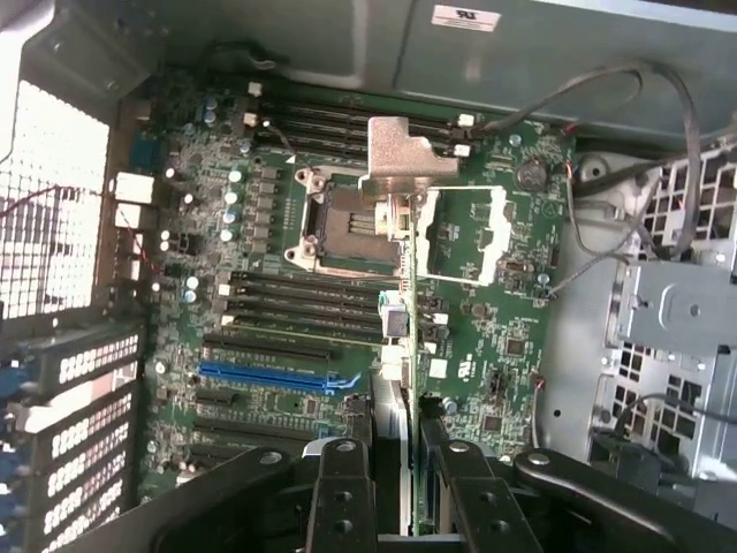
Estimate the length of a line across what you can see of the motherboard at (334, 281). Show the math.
True span ~ 28.2 cm
Opposite edges: (151, 286), (553, 277)
Span in the image = sqrt((553 - 151)**2 + (286 - 277)**2) = 402 px
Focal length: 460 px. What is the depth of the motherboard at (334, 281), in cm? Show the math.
Distance from the camera = focal length * true span / span in the image = 460 * 28.2 / 402 = 32.3 cm
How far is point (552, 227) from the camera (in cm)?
32.5
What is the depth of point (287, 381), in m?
0.321
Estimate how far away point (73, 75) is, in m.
0.226
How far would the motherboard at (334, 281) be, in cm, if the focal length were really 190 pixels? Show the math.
Distance from the camera = focal length * true span / span in the image = 190 * 28.2 / 402 = 13.3 cm
